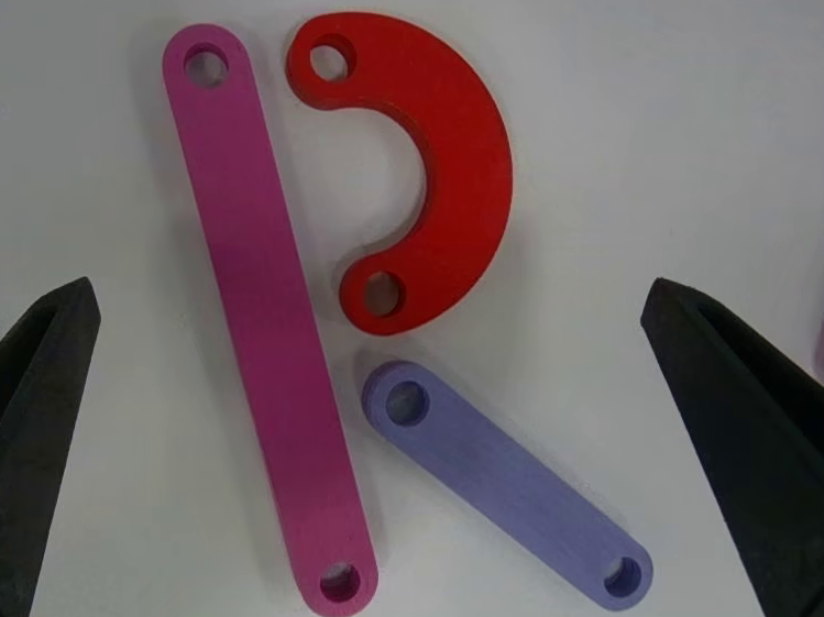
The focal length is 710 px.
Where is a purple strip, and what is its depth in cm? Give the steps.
Pixel: (509, 481)
Endpoints: (483, 515), (531, 455)
Apparent span = sqrt((531 - 483)**2 + (515 - 455)**2) = 77 px
Real span ~ 1.8 cm
Distance from the camera = focal length * real span / apparent span = 710 * 1.8 / 77 = 16.6 cm
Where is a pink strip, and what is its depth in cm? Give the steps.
Pixel: (267, 318)
Endpoints: (195, 25), (347, 616)
Apparent span = sqrt((347 - 195)**2 + (616 - 25)**2) = 610 px
Real span ~ 12.7 cm
Distance from the camera = focal length * real span / apparent span = 710 * 12.7 / 610 = 14.8 cm
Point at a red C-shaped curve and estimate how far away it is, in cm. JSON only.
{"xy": [442, 162], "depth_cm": 15.3}
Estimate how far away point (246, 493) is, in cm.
15.6
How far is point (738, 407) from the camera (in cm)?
9.5
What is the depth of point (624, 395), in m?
0.17
